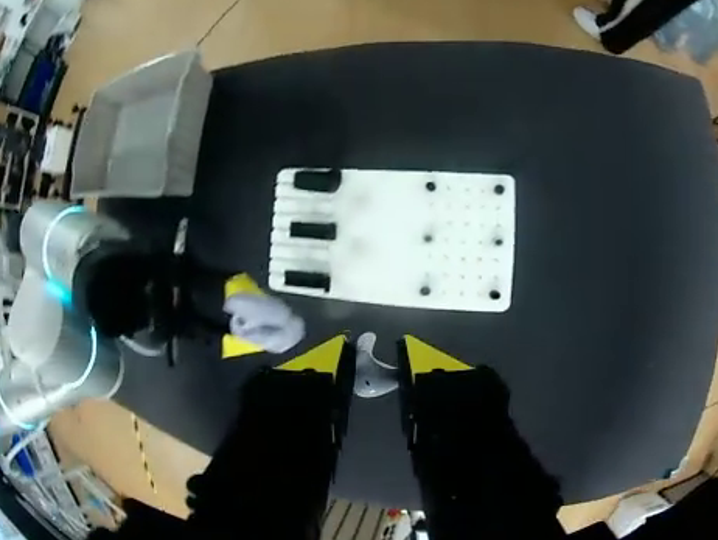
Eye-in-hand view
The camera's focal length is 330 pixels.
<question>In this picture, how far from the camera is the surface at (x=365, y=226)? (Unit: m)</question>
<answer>0.386 m</answer>
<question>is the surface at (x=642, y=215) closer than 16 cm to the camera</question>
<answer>No</answer>
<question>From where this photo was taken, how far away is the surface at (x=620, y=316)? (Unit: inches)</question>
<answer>12.4 in</answer>
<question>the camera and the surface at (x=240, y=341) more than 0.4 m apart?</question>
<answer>No</answer>
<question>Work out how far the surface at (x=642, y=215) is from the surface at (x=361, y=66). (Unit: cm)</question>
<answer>43.2 cm</answer>
